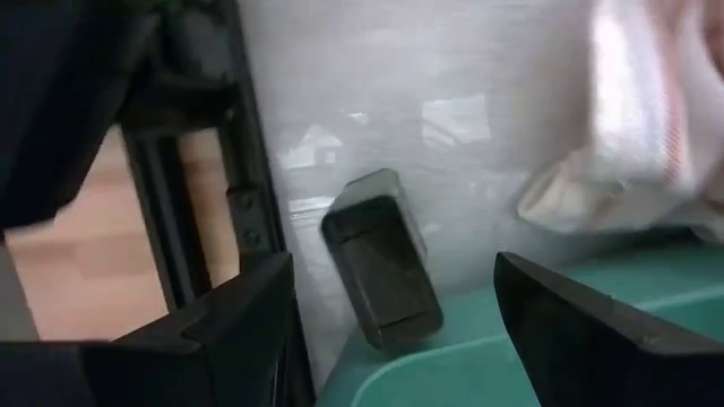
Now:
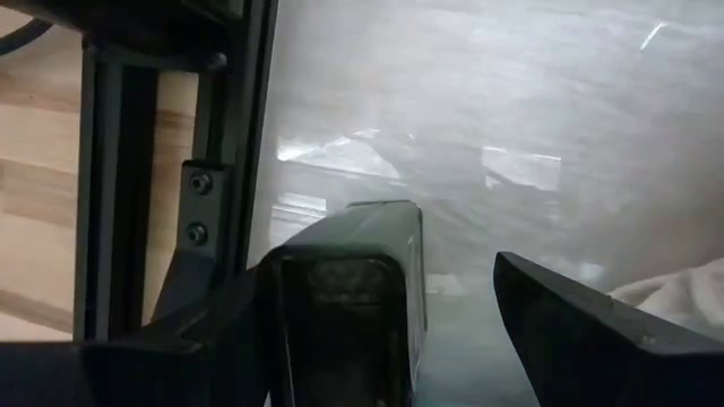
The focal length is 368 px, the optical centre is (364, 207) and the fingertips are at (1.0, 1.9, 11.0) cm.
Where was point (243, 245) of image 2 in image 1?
[282, 238]
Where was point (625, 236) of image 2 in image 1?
[532, 146]
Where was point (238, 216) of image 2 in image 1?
[272, 216]
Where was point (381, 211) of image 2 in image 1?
[370, 180]
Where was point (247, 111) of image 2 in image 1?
[256, 141]
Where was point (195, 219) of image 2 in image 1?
[247, 228]
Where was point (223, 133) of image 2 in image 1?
[246, 162]
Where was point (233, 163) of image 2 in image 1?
[260, 181]
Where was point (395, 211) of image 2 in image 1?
[379, 177]
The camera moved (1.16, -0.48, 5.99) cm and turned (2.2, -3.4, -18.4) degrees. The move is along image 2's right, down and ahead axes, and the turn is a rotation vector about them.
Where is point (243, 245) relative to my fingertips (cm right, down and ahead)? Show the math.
Same point in image 1: (282, 238)
Lens distortion: small
Without the rotation = (282, 238) rotated by (-2.2, 3.4, 18.4) degrees = (296, 228)
Disparity in x = 296 - 243 = 53 px
Pixels from centre = 296 - 364 = -68 px
Depth = (focal length * move right - pixels from centre * move ahead) / disparity = (368 * 1.16 - (-68) * 5.99) / 53 = (426.88 - (-407.32)) / 53 = 834.2 / 53 = 15.7 cm
Right of the camera = (x - centre x) * depth / focal length = (243 - 364) * 15.7 / 368 = -5.2 cm
Down from the camera = (y - centre y) * depth / focal length = (245 - 207) * 15.7 / 368 = 1.6 cm
Offset = (right, down, depth) - fingertips = (-5.2, 1.6, 15.7) - (1.0, 1.9, 11.0) = (-6.2, -0.3, 4.7) cm
Between the fingers? no
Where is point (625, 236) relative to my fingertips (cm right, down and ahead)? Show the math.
Same point in image 1: (532, 146)
Lens distortion: small
Without the rotation = (532, 146) rotated by (-2.2, 3.4, 18.4) degrees = (567, 220)
Disparity in x = 567 - 625 = -58 px
Pixels from centre = 567 - 364 = 203 px
Depth = (focal length * move right - pixels from centre * move ahead) / disparity = (368 * 1.16 - 203 * 5.99) / (-58) = (426.88 - 1215.97) / (-58) = -789.09 / (-58) = 13.6 cm
Right of the camera = (x - centre x) * depth / focal length = (625 - 364) * 13.6 / 368 = 9.6 cm
Down from the camera = (y - centre y) * depth / focal length = (236 - 207) * 13.6 / 368 = 1.1 cm
Offset = (right, down, depth) - fingertips = (9.6, 1.1, 13.6) - (1.0, 1.9, 11.0) = (8.6, -0.8, 2.6) cm
Between the fingers? no
